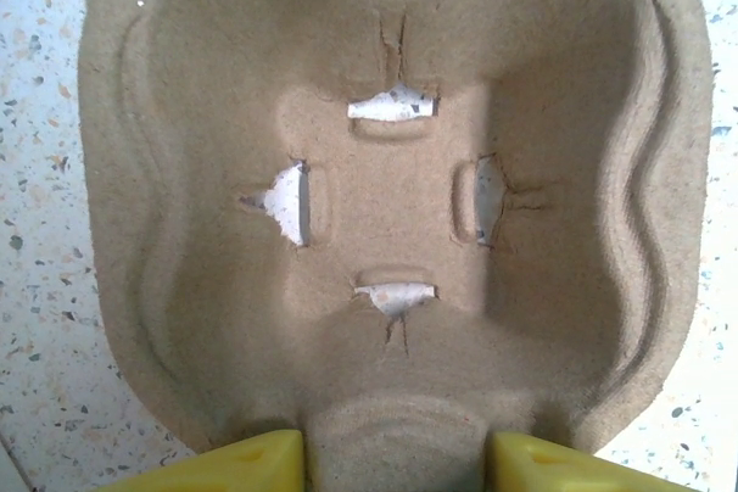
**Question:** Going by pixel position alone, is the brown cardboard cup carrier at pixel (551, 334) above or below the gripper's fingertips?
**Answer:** In the image, the brown cardboard cup carrier at pixel (551, 334) is above the gripper's fingertips.

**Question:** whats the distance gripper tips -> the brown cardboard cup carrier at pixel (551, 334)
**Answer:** The fingertips are 0.040 m from the brown cardboard cup carrier at pixel (551, 334).

